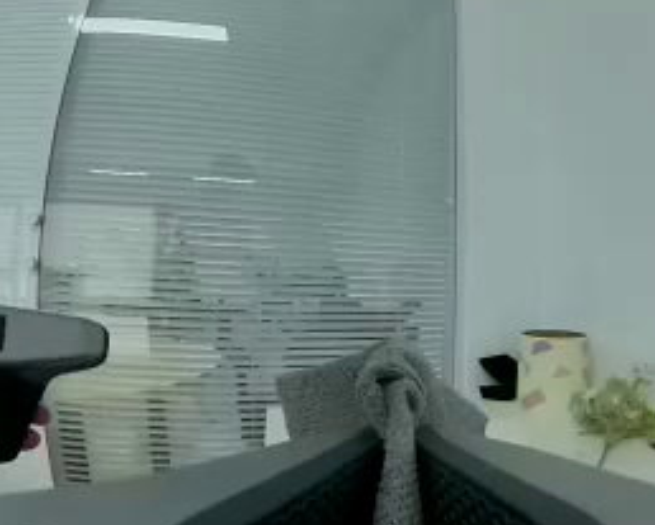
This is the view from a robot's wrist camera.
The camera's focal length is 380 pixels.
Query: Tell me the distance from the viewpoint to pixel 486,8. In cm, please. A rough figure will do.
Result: About 103 centimetres.
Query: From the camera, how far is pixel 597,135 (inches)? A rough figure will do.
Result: About 30 inches.
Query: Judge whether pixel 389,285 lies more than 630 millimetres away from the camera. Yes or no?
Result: Yes.
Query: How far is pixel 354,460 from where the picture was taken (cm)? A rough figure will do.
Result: About 9 centimetres.
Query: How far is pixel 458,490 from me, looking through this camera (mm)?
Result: About 75 millimetres.
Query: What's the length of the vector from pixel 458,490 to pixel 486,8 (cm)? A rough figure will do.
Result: About 139 centimetres.
